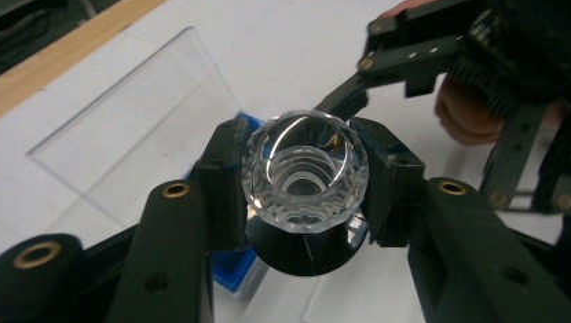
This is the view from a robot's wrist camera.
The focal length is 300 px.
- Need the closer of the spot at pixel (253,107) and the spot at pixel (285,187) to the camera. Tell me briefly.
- The spot at pixel (285,187), I think.
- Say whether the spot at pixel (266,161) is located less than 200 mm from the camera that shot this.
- yes
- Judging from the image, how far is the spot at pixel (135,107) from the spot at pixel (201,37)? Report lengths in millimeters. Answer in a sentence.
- It's about 210 mm.
